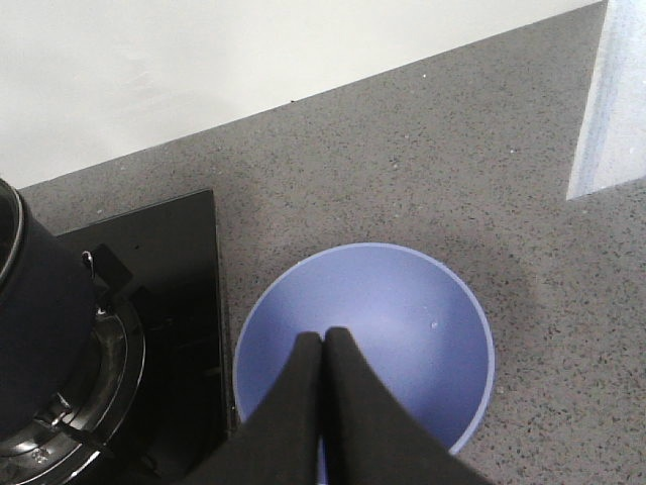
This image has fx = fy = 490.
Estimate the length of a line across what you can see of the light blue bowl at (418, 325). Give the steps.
Actual size ≈ 15.2 cm
Opposite edges: (246, 321), (493, 360)
Size in the image = √((493 − 246)² + (360 − 321)²) = 250 px
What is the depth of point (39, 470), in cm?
34.7
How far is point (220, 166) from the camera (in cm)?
52.4
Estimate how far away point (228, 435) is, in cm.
34.0
